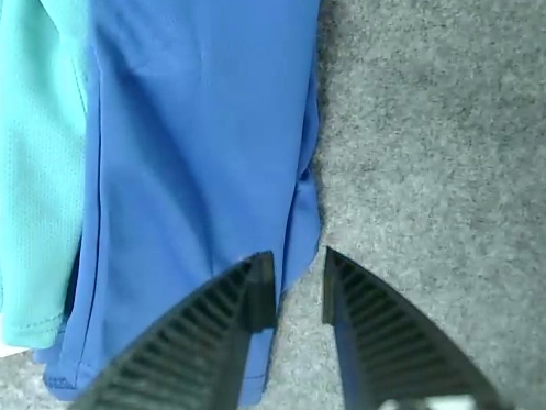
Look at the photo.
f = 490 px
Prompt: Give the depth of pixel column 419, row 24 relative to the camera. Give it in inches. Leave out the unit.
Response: 8.6

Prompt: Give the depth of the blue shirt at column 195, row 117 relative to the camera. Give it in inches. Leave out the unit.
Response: 7.2

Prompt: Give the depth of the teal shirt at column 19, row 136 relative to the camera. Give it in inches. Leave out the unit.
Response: 6.7

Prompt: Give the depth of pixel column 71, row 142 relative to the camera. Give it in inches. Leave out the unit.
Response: 6.9

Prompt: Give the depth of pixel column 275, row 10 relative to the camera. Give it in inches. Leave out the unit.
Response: 6.9

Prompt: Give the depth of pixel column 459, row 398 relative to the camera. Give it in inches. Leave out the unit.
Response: 3.0

